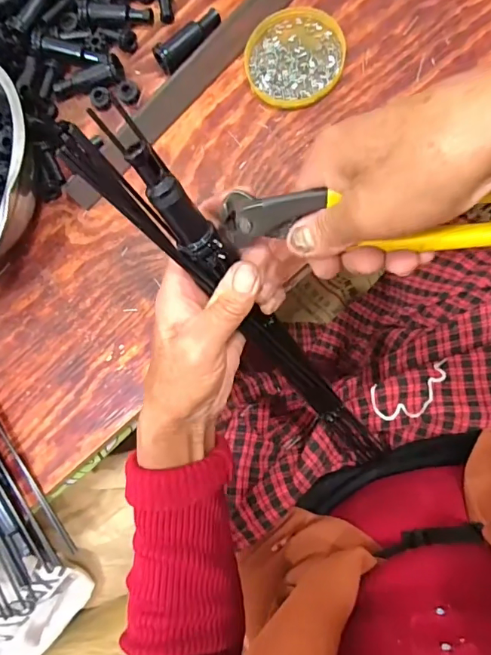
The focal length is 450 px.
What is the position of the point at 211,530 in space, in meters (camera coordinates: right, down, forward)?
(-0.024, 0.143, 0.315)

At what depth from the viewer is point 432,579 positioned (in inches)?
9.77

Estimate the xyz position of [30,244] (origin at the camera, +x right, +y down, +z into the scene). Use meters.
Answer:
(-0.201, -0.077, 0.419)

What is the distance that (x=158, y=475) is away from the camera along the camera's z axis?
0.289 metres

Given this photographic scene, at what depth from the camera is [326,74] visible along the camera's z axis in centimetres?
38.0

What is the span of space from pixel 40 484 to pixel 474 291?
49.2 centimetres

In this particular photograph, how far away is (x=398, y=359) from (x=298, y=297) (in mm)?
612

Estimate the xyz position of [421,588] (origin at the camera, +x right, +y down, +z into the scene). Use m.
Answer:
(0.095, 0.142, 0.243)

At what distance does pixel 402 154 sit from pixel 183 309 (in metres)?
0.147

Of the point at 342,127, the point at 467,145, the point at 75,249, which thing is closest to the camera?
the point at 467,145

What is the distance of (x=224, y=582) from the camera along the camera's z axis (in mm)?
318

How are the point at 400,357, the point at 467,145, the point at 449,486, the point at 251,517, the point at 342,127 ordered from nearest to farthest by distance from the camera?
the point at 467,145 < the point at 342,127 < the point at 449,486 < the point at 251,517 < the point at 400,357

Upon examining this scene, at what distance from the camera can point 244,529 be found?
468 mm

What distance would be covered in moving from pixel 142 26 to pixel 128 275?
23.8cm

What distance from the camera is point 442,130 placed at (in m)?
0.167

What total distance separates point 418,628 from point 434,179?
0.203 m

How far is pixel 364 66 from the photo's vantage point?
1.237 feet

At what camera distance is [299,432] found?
0.505 metres

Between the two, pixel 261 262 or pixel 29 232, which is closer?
pixel 261 262

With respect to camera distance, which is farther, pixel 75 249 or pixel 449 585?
pixel 75 249

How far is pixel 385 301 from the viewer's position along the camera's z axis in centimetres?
63.0

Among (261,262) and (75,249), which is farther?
(75,249)

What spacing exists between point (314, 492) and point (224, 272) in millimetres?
305
